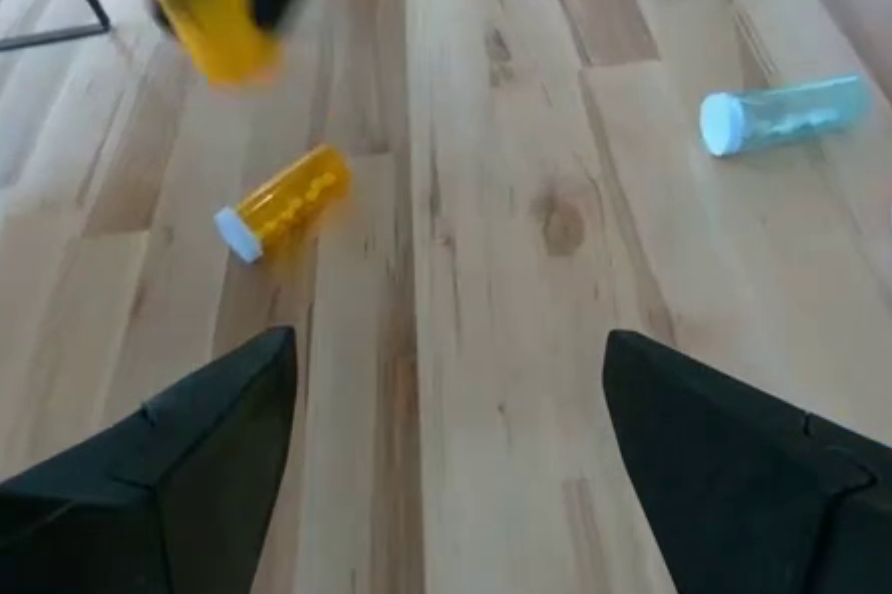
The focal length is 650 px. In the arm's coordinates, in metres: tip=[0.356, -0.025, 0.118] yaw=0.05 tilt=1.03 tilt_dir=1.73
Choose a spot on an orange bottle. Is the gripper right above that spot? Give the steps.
Orange bottle: pixel (291, 199)
Going straight down, the gripper lands at: (509, 556)
Error right in the image ≈ -0.086 m
Error up in the image ≈ 0.157 m
Image right, in the arm's axes = (cos(yaw), sin(yaw)) = (cos(0.05), sin(0.05)) = (0.999, 0.050)
Image up, in the arm's axes = (-sin(yaw), cos(yaw)) = (-0.050, 0.999)
Move = error right × image right + error up × image up = -0.086 × (0.999, 0.050) + 0.157 × (-0.050, 0.999) = (-0.094, 0.153) m
Goal = tip + move = (0.356, -0.025) + (-0.094, 0.153) = (0.262, 0.128) m
Distance to move = √((-0.094)² + 0.153²) = 0.180 m
Lined up (within 0.02 m)? 0.180 ≥ 0.02, so no
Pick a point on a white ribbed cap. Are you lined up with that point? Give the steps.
White ribbed cap: pixel (718, 111)
Going straight down, the gripper lands at: (509, 556)
Error right in the image ≈ 0.109 m
Error up in the image ≈ 0.171 m
Image right, in the arm's axes = (cos(yaw), sin(yaw)) = (cos(0.05), sin(0.05)) = (0.999, 0.050)
Image up, in the arm's axes = (-sin(yaw), cos(yaw)) = (-0.050, 0.999)
Move = error right × image right + error up × image up = 0.109 × (0.999, 0.050) + 0.171 × (-0.050, 0.999) = (0.100, 0.176) m
Goal = tip + move = (0.356, -0.025) + (0.100, 0.176) = (0.456, 0.151) m
Distance to move = √(0.100² + 0.176²) = 0.202 m
Lined up (within 0.02 m)? 0.202 ≥ 0.02, so no
